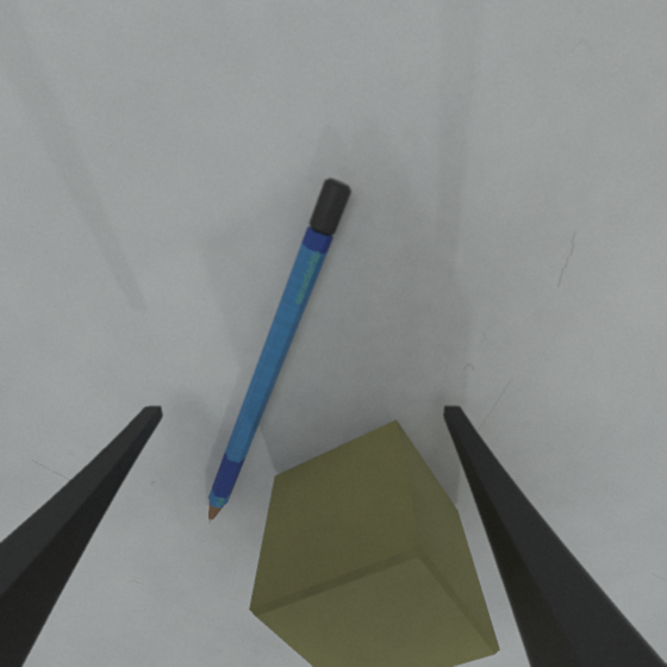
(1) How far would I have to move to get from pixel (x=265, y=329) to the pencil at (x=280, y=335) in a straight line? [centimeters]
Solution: around 0.9 cm
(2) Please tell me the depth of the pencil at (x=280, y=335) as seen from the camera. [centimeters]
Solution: around 12.0 cm
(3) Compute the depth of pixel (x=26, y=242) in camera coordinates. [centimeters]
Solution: around 11.7 cm
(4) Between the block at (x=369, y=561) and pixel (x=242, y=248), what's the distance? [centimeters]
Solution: around 8.7 cm
